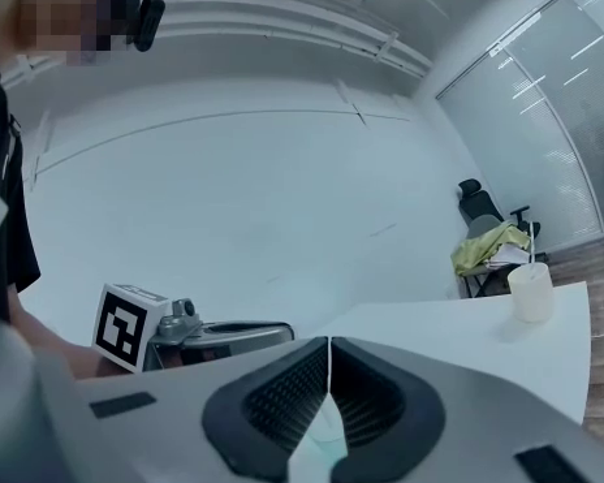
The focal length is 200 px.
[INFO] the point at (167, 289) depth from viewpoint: 795 mm.
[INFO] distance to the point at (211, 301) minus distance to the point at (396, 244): -380 mm.
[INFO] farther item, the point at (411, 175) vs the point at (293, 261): The point at (411, 175).
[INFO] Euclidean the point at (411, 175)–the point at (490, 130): 1158 mm.
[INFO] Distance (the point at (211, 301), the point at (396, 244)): 1127 mm.
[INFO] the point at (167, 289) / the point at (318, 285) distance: 706 mm.
